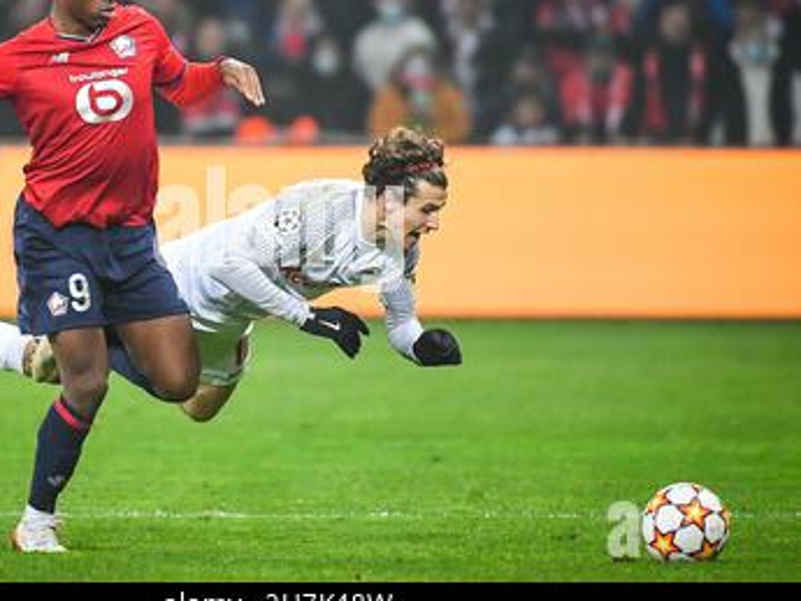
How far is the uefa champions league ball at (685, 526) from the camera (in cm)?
791.0
